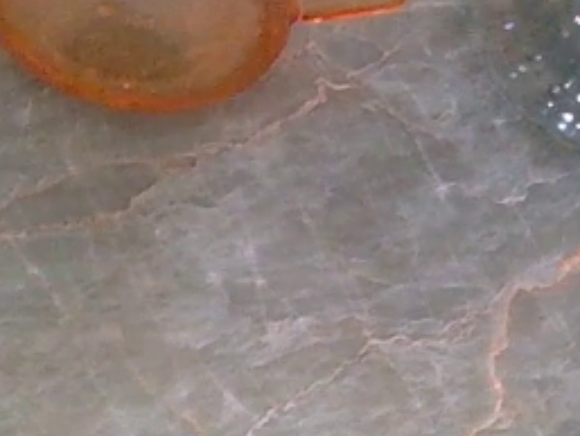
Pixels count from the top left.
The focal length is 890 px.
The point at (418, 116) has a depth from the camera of 12.2 inches.
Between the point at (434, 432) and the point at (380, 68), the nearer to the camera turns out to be the point at (434, 432).
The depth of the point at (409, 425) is 10.4 inches.
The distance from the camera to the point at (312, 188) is 11.3 inches.
